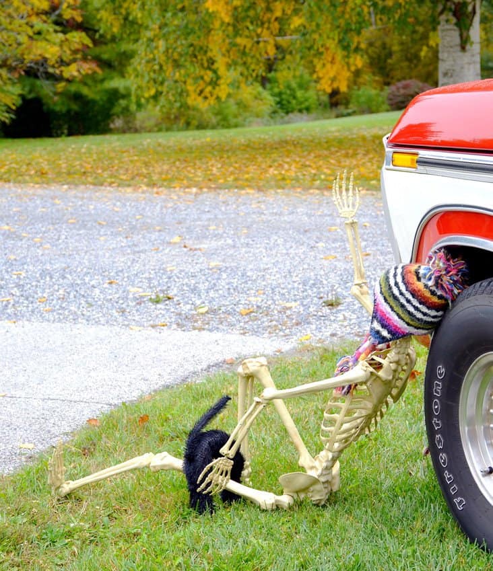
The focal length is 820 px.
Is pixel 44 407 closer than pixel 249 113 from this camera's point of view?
Yes

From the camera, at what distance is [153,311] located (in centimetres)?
624

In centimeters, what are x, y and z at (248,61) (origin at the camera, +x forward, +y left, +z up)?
(1647, -5, 451)

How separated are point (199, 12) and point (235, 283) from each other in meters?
10.8

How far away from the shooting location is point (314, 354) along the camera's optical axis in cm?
493

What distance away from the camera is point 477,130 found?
7.63 feet

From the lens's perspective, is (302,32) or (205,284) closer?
(205,284)

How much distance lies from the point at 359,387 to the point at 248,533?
0.62 metres

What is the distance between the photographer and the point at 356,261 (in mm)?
3111

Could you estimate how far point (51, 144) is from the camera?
25109 millimetres

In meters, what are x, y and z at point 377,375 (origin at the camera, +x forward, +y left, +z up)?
(2.65, -0.42, -0.29)

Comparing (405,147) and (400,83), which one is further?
(400,83)

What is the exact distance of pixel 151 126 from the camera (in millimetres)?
32469

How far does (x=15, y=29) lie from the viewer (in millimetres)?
14625

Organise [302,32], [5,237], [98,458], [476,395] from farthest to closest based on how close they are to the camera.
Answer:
1. [302,32]
2. [5,237]
3. [98,458]
4. [476,395]

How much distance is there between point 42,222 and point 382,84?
106ft

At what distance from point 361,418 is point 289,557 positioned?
51 cm

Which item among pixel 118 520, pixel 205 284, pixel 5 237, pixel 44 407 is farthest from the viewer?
pixel 5 237

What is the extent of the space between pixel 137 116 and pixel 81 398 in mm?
30644

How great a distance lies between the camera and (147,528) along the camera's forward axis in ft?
9.32

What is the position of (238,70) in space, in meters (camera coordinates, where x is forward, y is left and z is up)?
(17.16, 0.16, 4.52)

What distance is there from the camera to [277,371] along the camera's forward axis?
4539 millimetres

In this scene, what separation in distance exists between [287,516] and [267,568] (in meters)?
0.34
